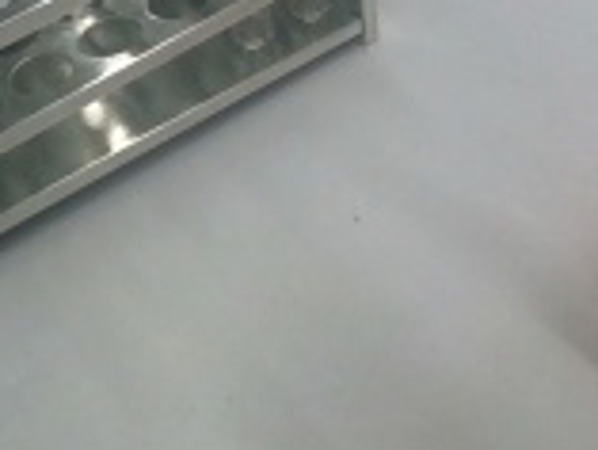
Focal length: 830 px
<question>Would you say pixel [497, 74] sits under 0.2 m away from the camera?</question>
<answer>no</answer>
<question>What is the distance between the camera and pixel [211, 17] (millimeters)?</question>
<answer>236 mm</answer>
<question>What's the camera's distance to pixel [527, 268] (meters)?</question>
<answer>0.222 m</answer>
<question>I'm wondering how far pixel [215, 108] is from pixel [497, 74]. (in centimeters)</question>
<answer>9.1 cm</answer>
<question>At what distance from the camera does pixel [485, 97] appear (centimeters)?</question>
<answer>26.2 cm</answer>
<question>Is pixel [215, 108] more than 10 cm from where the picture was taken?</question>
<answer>yes</answer>
